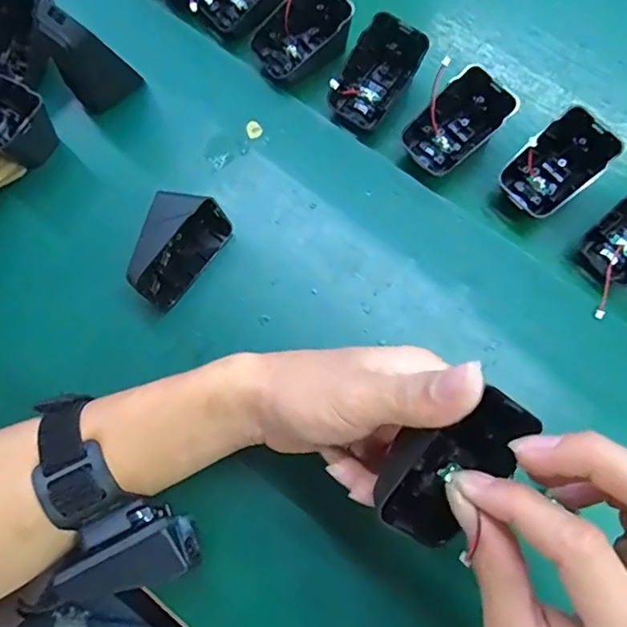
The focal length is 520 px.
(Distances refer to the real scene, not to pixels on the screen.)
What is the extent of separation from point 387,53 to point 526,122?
0.11m

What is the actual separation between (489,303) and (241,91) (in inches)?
8.90

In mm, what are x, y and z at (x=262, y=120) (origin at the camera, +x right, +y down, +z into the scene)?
(-36, -135, 366)

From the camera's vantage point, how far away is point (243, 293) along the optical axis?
333 millimetres

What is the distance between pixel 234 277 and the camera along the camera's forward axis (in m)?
0.34

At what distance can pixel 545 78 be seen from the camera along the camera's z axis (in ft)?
1.27

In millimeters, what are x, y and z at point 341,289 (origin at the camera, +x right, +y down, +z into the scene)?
(18, -16, 333)

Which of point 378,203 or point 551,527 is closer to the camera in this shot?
point 551,527

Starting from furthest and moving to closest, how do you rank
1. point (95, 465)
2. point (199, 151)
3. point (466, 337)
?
point (199, 151), point (466, 337), point (95, 465)

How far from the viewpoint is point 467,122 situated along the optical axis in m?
0.35

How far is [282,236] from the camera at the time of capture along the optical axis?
0.34 metres

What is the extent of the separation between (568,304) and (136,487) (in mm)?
275

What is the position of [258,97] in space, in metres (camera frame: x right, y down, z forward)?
(-0.039, -0.154, 0.372)

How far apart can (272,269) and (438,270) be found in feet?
0.35

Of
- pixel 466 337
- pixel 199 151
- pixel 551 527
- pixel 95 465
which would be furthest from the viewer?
pixel 199 151

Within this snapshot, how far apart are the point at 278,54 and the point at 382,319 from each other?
20.9 centimetres

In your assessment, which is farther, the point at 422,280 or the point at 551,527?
the point at 422,280

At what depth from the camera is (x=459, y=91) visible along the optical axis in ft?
1.14

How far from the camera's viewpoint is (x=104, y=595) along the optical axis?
39.7 cm

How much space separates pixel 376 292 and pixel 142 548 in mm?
195

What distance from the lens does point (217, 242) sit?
1.110 feet

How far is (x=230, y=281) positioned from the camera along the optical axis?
1.097ft
